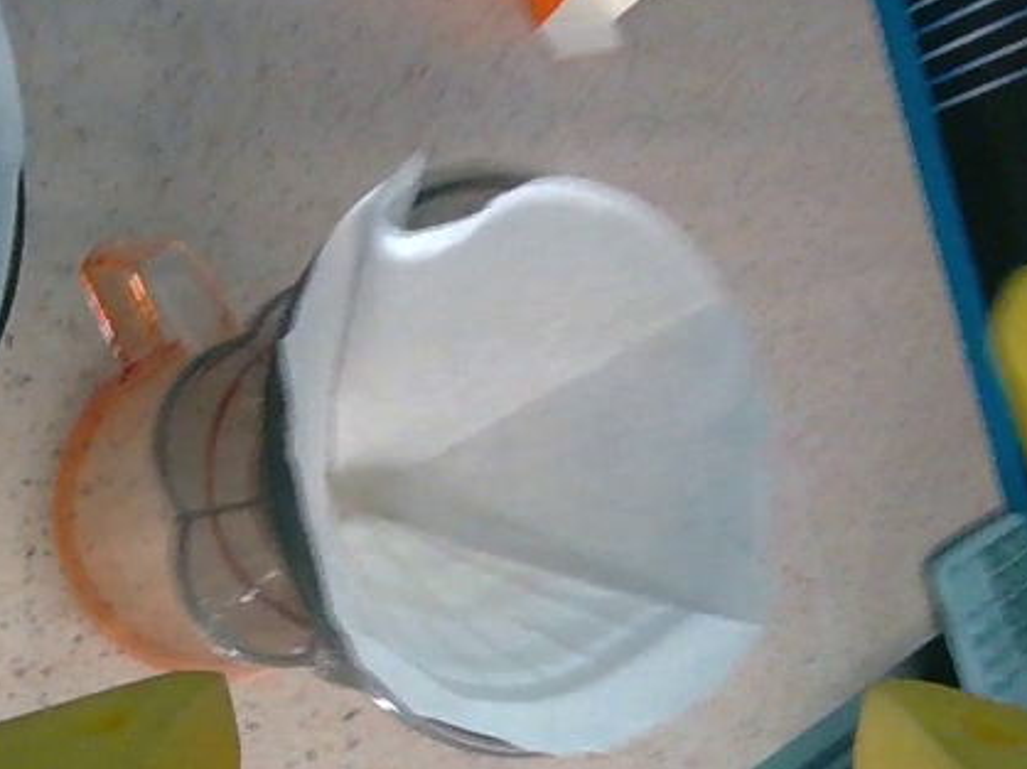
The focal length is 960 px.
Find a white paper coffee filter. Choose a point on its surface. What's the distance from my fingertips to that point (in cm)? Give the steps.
Where the fingertips would meet: pixel (543, 728), depth ≈ 9.3 cm
White paper coffee filter: pixel (534, 426), depth ≈ 20.8 cm
Ahead = object depth - fingertip depth = 20.8 - 9.3 = 11.5 cm
Right of the fingertips ≈ 0.0 cm
Down from the fingertips ≈ -2.4 cm
Distance = √(ahead² + right² + down²) = √(11.5² + 0.0² + (-2.4)²) = 11.7 cm
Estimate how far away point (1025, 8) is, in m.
0.624
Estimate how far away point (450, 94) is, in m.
0.389
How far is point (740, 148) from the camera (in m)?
0.510
